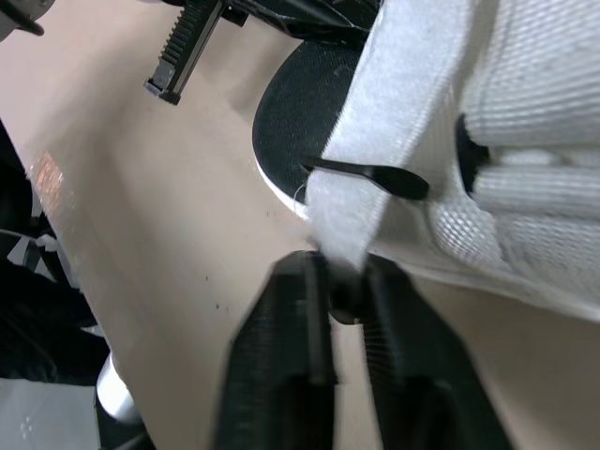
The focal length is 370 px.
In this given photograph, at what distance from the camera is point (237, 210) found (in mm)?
156

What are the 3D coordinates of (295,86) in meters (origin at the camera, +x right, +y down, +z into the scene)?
(-0.002, -0.058, 0.148)

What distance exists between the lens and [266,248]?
14.4cm

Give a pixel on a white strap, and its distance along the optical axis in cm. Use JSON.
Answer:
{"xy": [369, 159], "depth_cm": 8.0}

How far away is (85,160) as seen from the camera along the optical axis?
0.722 ft

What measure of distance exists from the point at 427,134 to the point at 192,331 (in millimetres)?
119

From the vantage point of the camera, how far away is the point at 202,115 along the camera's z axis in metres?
0.182

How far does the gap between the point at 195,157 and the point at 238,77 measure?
4.5 cm

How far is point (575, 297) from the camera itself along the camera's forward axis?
72 millimetres

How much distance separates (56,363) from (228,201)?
83.3 cm

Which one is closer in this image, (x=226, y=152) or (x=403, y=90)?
(x=403, y=90)

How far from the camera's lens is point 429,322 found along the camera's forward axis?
0.065 metres

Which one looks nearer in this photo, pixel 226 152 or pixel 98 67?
pixel 226 152

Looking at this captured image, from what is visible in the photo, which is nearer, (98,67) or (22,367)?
(98,67)

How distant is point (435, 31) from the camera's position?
0.072 meters

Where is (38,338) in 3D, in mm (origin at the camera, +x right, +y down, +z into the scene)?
(-549, 228, 756)

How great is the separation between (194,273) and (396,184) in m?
0.108

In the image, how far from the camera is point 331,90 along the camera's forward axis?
13.7cm
